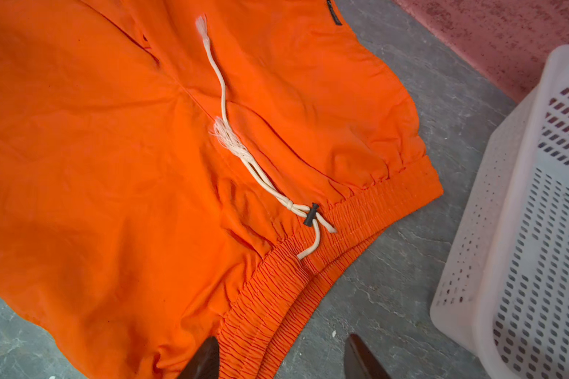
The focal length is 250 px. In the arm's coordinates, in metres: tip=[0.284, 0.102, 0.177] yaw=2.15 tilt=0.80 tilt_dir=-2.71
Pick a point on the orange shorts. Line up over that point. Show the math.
Orange shorts: pixel (99, 211)
Where the gripper would land: (253, 320)
Offset right in the picture ≈ -0.159 m
Offset up in the picture ≈ 0.099 m
Picture right, in the arm's axes = (cos(yaw), sin(yaw)) = (cos(2.15), sin(2.15)) = (-0.547, 0.837)
Picture up, in the arm's axes = (-sin(yaw), cos(yaw)) = (-0.837, -0.547)
Move = offset right × picture right + offset up × picture up = -0.159 × (-0.547, 0.837) + 0.099 × (-0.837, -0.547) = (0.004, -0.187) m
Target = tip + move = (0.284, 0.102) + (0.004, -0.187) = (0.288, -0.085) m
Length of the move = √(0.004² + (-0.187)²) = 0.187 m
Lined up before moving (within 0.02 m)? 0.187 ≥ 0.02, so no
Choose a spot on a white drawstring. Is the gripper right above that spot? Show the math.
White drawstring: pixel (225, 133)
Where the gripper would land: (253, 320)
Offset right in the picture ≈ -0.036 m
Offset up in the picture ≈ 0.181 m
Picture right, in the arm's axes = (cos(yaw), sin(yaw)) = (cos(2.15), sin(2.15)) = (-0.547, 0.837)
Picture up, in the arm's axes = (-sin(yaw), cos(yaw)) = (-0.837, -0.547)
Move = offset right × picture right + offset up × picture up = -0.036 × (-0.547, 0.837) + 0.181 × (-0.837, -0.547) = (-0.132, -0.129) m
Target = tip + move = (0.284, 0.102) + (-0.132, -0.129) = (0.152, -0.027) m
Length of the move = √((-0.132)² + (-0.129)²) = 0.185 m
Lined up (within 0.02 m)? 0.185 ≥ 0.02, so no
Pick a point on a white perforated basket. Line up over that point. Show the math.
White perforated basket: pixel (530, 302)
Where the gripper would land: (253, 320)
Offset right in the picture ≈ 0.326 m
Offset up in the picture ≈ 0.013 m
Picture right, in the arm's axes = (cos(yaw), sin(yaw)) = (cos(2.15), sin(2.15)) = (-0.547, 0.837)
Picture up, in the arm's axes = (-sin(yaw), cos(yaw)) = (-0.837, -0.547)
Move = offset right × picture right + offset up × picture up = 0.326 × (-0.547, 0.837) + 0.013 × (-0.837, -0.547) = (-0.189, 0.266) m
Target = tip + move = (0.284, 0.102) + (-0.189, 0.266) = (0.095, 0.368) m
Length of the move = √((-0.189)² + 0.266²) = 0.326 m
Lined up before moving (within 0.02 m)? 0.326 ≥ 0.02, so no
